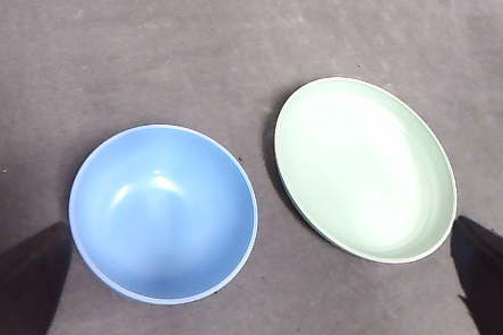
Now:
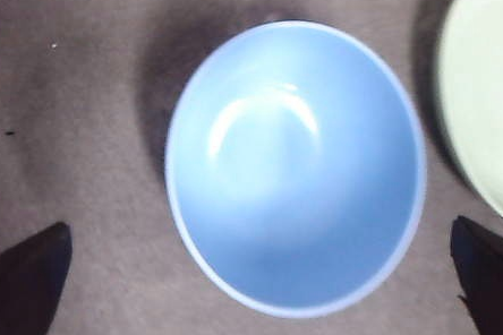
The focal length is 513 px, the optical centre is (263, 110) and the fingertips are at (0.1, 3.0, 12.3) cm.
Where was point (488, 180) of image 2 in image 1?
[343, 234]
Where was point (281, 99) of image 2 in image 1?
[157, 183]
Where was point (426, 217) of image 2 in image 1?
[294, 264]
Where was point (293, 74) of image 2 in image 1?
[162, 164]
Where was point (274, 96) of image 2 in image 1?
[151, 182]
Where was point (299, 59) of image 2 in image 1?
[167, 153]
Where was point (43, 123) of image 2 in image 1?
out of view
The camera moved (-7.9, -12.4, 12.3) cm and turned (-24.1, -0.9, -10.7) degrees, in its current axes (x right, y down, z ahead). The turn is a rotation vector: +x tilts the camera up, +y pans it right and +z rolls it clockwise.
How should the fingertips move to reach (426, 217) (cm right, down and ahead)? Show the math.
Same point in image 1: (294, 264)
Lens distortion: small
Without the rotation = (294, 264) rotated by (24.1, 0.9, 10.7) degrees = (293, 48)
Disparity in y = 48 − 217 = -169 px
Pixels from centre = 48 − 110 = -62 px
Depth = (focal length × move down − pixels from centre × move ahead) ÷ disparity = (513 × (-12.4) − (-62) × 12.3) ÷ (-169) = (-6361.2 − (-762.6)) ÷ (-169) = -5598.6 ÷ (-169) = 33.1 cm
Right of the camera = (x − centre x) × depth ÷ focal length = (426 − 263) × 33.1 ÷ 513 = 10.5 cm
Down from the camera = (y − centre y) × depth ÷ focal length = (217 − 110) × 33.1 ÷ 513 = 6.9 cm
From the fingertips = (right, down, depth) − fingertips = (10.5, 6.9, 33.1) − (0.1, 3.0, 12.3) = (10.4, 3.9, 20.8) cm
Between the fingers? no
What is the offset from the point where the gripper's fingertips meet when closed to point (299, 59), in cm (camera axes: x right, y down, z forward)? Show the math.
Same point in image 1: (167, 153)
Lens distortion: small
Without the rotation = (167, 153) rotated by (24.1, 0.9, 10.7) degrees = (184, -88)
Disparity in y = -88 − 59 = -147 px
Pixels from centre = -88 − 110 = -198 px
Depth = (focal length × move down − pixels from centre × move ahead) ÷ disparity = (513 × (-12.4) − (-198) × 12.3) ÷ (-147) = (-6361.2 − (-2435.4)) ÷ (-147) = -3925.8 ÷ (-147) = 26.7 cm
Right of the camera = (x − centre x) × depth ÷ focal length = (299 − 263) × 26.7 ÷ 513 = 1.9 cm
Down from the camera = (y − centre y) × depth ÷ focal length = (59 − 110) × 26.7 ÷ 513 = -2.7 cm
From the fingertips = (right, down, depth) − fingertips = (1.9, -2.7, 26.7) − (0.1, 3.0, 12.3) = (1.8, -5.7, 14.4) cm
Between the fingers? no
